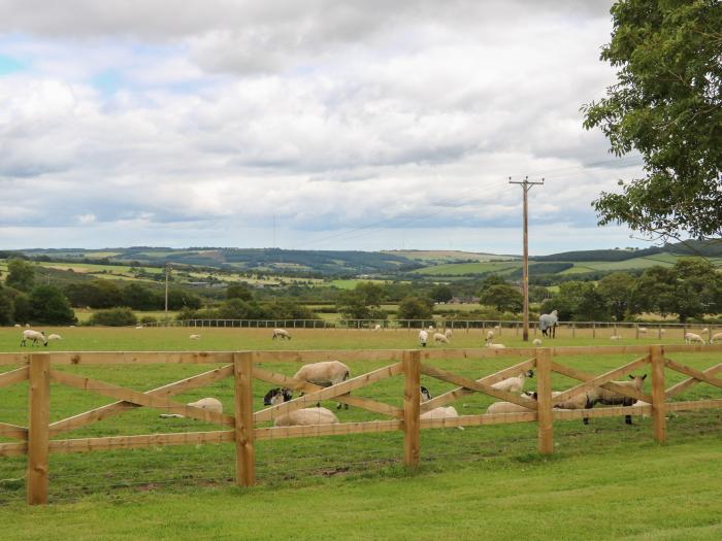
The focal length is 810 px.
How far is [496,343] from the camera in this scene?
5006cm

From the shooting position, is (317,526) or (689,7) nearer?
(317,526)

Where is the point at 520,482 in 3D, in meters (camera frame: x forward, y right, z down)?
(10.41, 2.04, 2.73)

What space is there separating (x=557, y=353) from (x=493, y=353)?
3.38 feet

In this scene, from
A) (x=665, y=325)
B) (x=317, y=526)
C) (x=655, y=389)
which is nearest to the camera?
(x=317, y=526)

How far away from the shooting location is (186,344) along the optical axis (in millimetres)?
50469

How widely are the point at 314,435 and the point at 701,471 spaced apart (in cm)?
529

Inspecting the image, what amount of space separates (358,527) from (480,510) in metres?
1.49

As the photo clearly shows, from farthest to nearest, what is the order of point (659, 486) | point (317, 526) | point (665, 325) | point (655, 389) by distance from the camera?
point (665, 325) → point (655, 389) → point (659, 486) → point (317, 526)

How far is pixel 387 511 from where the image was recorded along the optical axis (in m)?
8.82

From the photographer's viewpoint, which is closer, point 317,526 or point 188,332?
point 317,526

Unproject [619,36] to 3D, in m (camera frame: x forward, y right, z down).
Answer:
(17.72, 5.64, -5.12)

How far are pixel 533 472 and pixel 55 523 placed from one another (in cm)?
630

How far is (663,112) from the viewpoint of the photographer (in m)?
16.7

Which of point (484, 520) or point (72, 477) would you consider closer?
point (484, 520)

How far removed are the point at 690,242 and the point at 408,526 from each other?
576 inches

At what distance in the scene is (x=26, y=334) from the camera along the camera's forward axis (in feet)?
167

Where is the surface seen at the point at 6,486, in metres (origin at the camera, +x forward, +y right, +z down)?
(10.39, -4.54, 2.78)

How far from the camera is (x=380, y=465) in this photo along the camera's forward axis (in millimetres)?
11734

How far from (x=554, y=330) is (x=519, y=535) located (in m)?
57.7

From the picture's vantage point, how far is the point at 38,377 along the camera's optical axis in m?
9.14

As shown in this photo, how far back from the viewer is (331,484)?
34.3 ft

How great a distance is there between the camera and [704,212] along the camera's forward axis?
18141 mm
